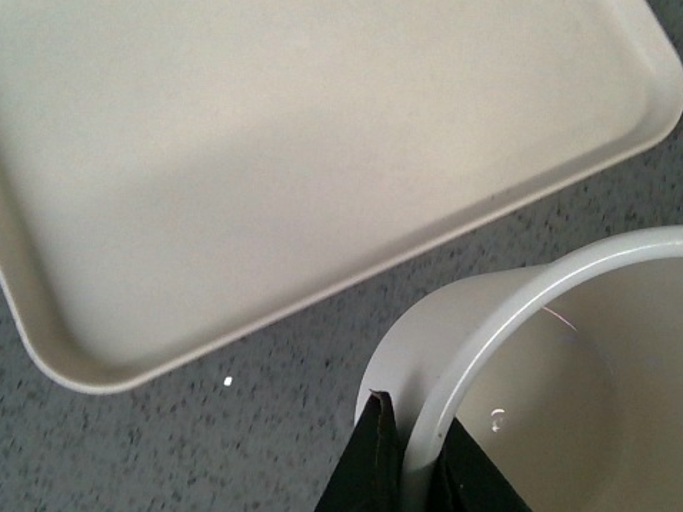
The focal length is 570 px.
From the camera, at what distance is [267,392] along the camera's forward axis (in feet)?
0.74

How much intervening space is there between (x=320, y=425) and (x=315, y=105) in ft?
0.45

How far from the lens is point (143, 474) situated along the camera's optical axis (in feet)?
0.71

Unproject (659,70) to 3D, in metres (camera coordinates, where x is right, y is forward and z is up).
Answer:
(0.147, 0.265, 0.085)

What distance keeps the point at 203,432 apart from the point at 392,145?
0.475 feet

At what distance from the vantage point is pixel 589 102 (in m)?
0.26

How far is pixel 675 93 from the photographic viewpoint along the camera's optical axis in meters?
0.26

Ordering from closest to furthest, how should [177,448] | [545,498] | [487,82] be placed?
[545,498] < [177,448] < [487,82]

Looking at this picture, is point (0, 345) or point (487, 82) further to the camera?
point (487, 82)

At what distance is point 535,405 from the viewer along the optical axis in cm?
16.5

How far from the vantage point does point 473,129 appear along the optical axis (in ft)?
0.85

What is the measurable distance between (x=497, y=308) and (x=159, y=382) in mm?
180

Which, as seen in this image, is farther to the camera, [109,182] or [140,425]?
[109,182]

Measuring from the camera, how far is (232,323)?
0.23m

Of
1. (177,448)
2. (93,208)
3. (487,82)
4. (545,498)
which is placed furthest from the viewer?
(487,82)

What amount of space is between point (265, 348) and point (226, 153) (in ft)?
0.28

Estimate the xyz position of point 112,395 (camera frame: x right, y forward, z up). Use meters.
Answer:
(-0.091, 0.223, -0.055)

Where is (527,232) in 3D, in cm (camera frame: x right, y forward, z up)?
(8.1, 24.8, 1.0)

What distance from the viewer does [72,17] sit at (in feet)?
0.87

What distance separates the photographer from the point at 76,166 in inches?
9.76

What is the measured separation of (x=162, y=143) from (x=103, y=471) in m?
0.14

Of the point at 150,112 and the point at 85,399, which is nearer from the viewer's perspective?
the point at 85,399
